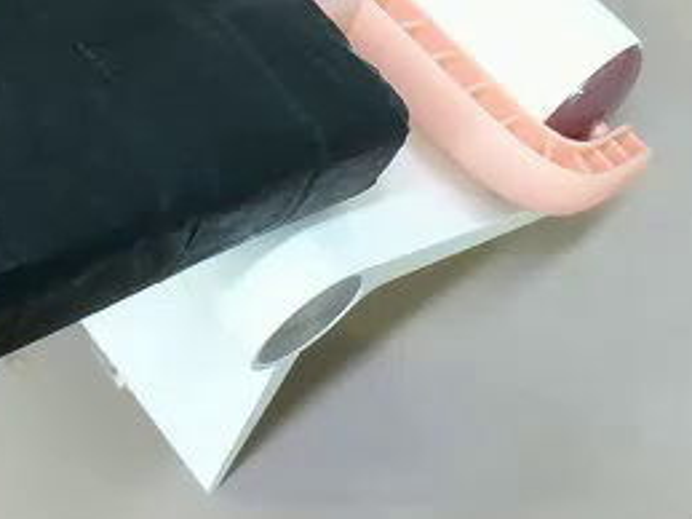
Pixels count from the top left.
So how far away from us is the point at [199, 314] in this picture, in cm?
20.5 cm
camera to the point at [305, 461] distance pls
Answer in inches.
9.5 in
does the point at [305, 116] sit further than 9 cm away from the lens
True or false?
true
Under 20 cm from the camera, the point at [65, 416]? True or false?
false
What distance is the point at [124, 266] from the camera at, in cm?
11.5 cm
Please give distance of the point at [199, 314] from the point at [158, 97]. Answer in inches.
3.4 in
